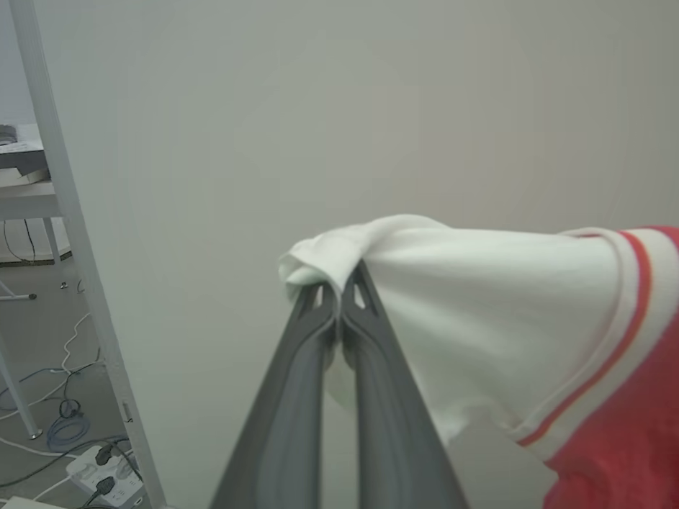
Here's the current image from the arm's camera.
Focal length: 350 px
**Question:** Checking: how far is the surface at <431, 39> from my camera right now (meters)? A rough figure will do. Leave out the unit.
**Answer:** 0.31

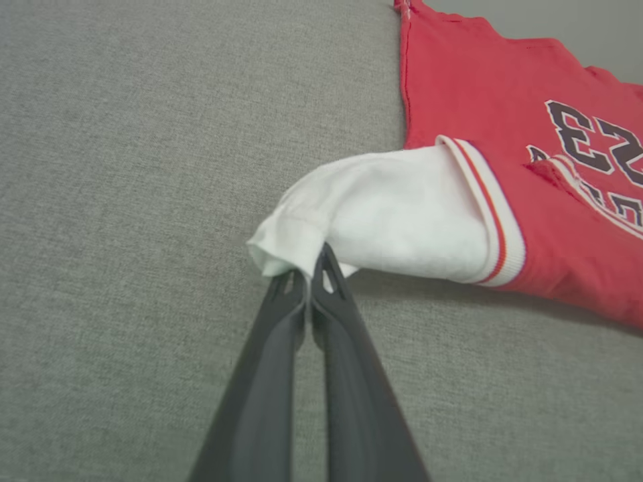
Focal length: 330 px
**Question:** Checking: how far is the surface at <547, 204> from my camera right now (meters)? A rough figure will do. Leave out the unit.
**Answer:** 0.16

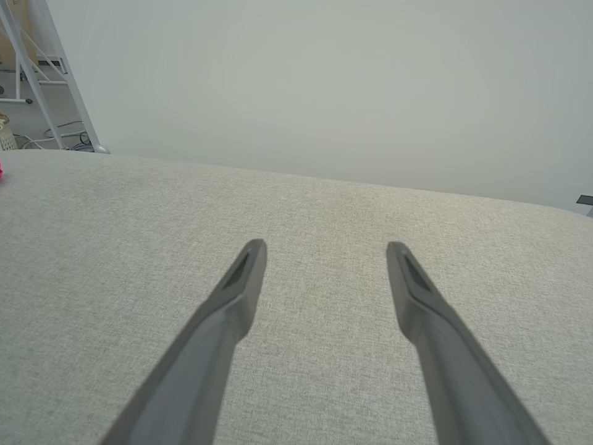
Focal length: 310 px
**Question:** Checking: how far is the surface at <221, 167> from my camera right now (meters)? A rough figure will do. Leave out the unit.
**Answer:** 0.50

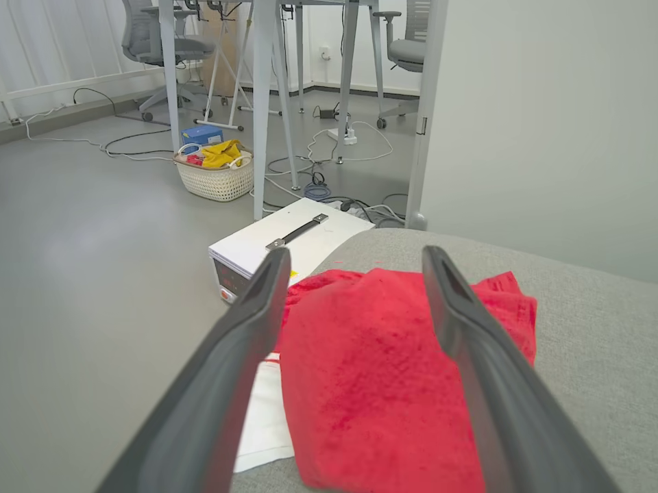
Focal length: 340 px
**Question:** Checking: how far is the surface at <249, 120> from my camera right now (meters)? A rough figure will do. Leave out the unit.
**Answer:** 2.31

